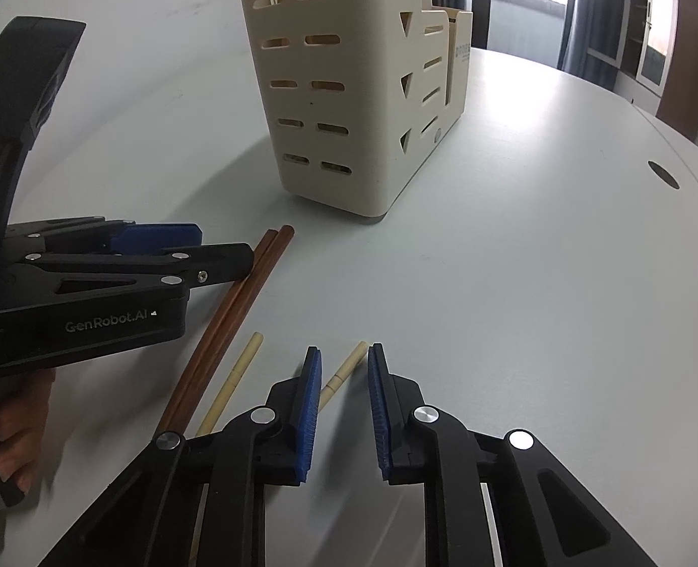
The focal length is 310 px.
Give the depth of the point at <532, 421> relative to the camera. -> Close to 9.9 centimeters.
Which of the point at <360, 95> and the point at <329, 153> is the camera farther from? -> It's the point at <329, 153>.
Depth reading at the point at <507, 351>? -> 11.9 centimeters, roughly.
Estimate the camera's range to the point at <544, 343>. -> Approximately 11.9 centimeters.
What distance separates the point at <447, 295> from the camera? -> Depth: 13.9 centimeters.
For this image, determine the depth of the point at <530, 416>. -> It's 10.0 centimeters away.
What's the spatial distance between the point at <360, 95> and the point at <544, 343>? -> Straight line: 13.6 centimeters.
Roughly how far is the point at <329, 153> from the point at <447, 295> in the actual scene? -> Looks like 8.9 centimeters.
